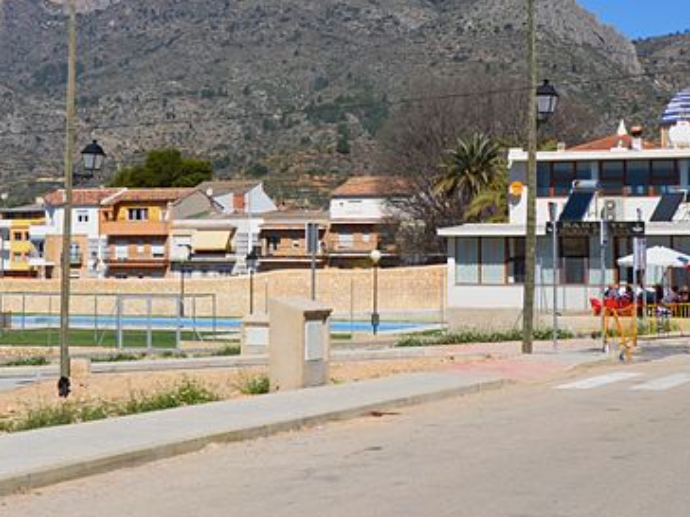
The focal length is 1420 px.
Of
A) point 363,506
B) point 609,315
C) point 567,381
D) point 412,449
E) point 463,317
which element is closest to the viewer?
point 363,506

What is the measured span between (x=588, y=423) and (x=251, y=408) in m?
4.24

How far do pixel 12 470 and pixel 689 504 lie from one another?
18.7 feet

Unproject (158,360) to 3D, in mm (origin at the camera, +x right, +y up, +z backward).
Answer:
(-5046, -2770, -38170)

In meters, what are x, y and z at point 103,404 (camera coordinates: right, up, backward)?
(-3.24, -1.96, -18.88)

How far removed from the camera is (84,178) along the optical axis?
26922 millimetres

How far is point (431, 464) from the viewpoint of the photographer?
13934 mm

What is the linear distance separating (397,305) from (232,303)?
24.9 ft

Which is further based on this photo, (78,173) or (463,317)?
(463,317)

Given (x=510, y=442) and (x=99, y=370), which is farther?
(x=99, y=370)

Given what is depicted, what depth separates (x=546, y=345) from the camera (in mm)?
34089

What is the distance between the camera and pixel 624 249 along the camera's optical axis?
58300 mm

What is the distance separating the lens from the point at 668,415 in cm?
1889

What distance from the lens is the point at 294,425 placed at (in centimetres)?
1708

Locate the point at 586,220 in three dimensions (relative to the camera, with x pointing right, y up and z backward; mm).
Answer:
(9726, 1546, -58086)

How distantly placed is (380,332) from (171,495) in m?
41.3

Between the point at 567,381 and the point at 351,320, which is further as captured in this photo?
the point at 351,320

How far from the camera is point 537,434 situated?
16660 millimetres

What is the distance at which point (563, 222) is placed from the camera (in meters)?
57.9

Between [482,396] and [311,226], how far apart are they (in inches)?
594

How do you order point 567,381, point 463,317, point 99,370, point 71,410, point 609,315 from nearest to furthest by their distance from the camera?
point 71,410 < point 567,381 < point 99,370 < point 609,315 < point 463,317

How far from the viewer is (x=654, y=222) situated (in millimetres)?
57747

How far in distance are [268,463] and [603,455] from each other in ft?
11.2
